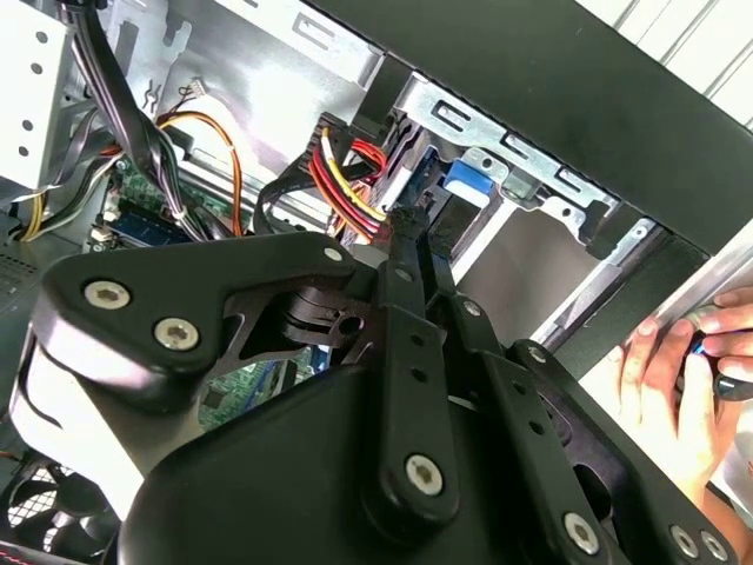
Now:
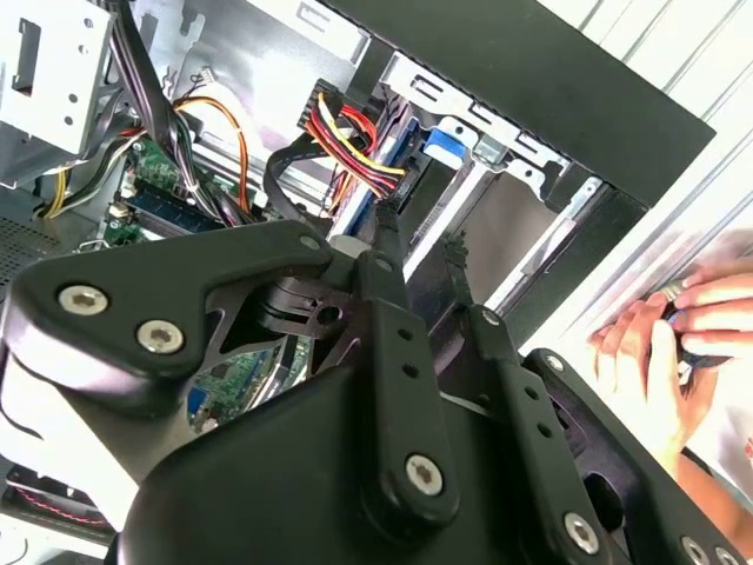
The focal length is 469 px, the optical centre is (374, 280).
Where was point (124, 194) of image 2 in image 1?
[106, 217]
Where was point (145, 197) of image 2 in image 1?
[130, 219]
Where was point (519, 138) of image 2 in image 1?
[559, 174]
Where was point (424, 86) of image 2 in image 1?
[447, 113]
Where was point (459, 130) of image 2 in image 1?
[487, 162]
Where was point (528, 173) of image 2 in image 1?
[566, 212]
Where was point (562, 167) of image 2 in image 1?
[609, 207]
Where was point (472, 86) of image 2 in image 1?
[504, 114]
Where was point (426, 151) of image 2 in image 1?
[446, 186]
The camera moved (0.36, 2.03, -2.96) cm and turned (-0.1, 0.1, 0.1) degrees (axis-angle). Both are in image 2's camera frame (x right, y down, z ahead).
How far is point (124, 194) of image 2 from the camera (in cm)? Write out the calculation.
Same point in image 1: (106, 217)
Lens distortion: small
Corrected for the turn = (106, 217) rotated by (0.1, -0.1, -0.1) degrees = (105, 217)
Parallax in y = 217 - 194 = 23 px
Pixels from centre = 217 - 280 = -63 px
Depth = (focal length * move down - pixels from centre * move ahead) / parallax = (469 * 2.03 - (-63) * (-2.96)) / 23 = (952.07 - 186.48) / 23 = 765.59 / 23 = 33.3 cm
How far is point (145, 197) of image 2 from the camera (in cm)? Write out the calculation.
Same point in image 1: (130, 219)
Lens distortion: small
Corrected for the turn = (130, 219) rotated by (0.1, -0.1, -0.1) degrees = (129, 219)
Parallax in y = 219 - 197 = 22 px
Pixels from centre = 219 - 280 = -61 px
Depth = (focal length * move down - pixels from centre * move ahead) / parallax = (469 * 2.03 - (-61) * (-2.96)) / 22 = (952.07 - 180.56) / 22 = 771.51 / 22 = 35.1 cm
